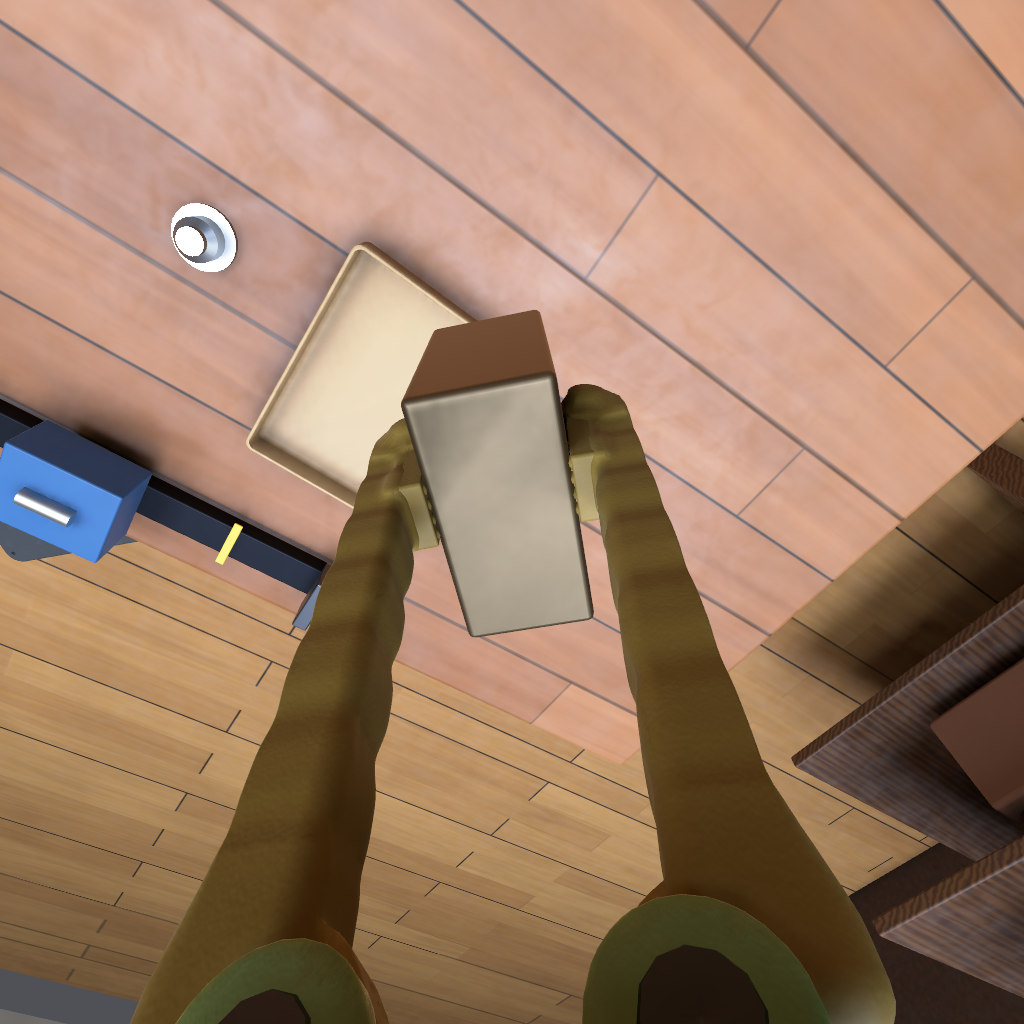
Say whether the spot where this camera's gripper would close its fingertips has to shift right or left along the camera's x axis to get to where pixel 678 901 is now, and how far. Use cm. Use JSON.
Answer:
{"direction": "right", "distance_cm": 1.7}

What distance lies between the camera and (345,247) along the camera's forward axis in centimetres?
46.3

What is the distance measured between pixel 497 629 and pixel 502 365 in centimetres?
7.0

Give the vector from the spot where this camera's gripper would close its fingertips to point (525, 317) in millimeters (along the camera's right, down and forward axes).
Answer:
(7, -39, 6)

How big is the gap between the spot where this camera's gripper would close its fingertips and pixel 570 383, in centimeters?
36.3

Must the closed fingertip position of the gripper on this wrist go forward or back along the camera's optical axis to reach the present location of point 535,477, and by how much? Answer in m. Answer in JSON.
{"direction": "back", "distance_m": 0.034}

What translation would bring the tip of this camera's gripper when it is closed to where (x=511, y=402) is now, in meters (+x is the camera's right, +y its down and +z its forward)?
(0.003, -0.005, -0.043)

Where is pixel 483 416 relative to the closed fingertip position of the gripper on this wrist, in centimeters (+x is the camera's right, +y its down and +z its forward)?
(-0.4, -0.2, -4.1)

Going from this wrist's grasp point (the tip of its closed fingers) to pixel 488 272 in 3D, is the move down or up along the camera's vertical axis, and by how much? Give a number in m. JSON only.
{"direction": "up", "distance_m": 0.172}

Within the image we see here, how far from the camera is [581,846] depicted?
7.257ft

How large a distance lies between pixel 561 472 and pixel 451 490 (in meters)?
0.03

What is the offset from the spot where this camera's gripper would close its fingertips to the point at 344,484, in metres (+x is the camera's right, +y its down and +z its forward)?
(-0.154, -0.006, 0.385)

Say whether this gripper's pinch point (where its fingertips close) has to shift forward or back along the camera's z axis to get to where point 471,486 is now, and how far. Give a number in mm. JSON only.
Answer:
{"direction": "back", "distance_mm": 33}

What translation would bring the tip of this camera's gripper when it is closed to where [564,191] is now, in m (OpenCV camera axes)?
(0.042, -0.221, 0.274)

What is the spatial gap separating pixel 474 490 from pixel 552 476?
19 mm

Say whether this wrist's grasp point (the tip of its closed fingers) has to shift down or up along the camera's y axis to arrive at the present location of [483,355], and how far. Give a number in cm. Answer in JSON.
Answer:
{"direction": "up", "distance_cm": 2.0}

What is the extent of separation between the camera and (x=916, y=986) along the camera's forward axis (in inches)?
81.92

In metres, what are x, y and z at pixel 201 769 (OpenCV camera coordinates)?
(-1.027, 0.851, 1.965)

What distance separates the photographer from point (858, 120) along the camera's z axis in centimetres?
42.7

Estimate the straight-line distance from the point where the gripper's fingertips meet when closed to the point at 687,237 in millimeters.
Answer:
377
